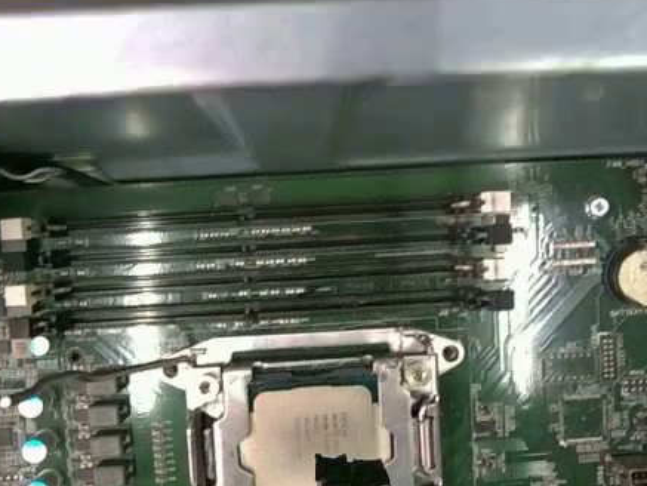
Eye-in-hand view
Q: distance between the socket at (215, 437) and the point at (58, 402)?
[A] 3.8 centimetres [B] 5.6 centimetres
[B]
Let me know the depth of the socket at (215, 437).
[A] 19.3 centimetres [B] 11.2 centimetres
[A]
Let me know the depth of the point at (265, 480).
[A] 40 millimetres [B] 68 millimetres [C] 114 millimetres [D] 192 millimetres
[D]
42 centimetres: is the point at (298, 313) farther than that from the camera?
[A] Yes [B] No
[B]
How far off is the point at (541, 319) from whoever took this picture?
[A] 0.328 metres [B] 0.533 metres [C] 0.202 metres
[C]
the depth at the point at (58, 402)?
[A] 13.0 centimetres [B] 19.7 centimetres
[B]
